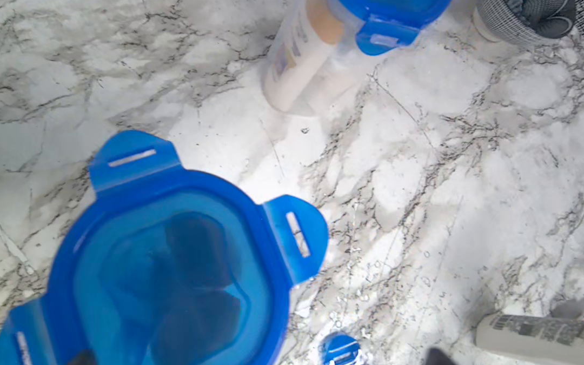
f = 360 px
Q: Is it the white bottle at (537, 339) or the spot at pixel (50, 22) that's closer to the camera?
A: the spot at pixel (50, 22)
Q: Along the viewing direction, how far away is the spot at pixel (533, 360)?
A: approx. 30.4cm
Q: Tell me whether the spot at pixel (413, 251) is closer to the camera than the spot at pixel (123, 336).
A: no
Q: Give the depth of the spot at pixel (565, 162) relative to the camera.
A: approx. 44.8cm
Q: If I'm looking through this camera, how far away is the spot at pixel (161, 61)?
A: approx. 28.4cm
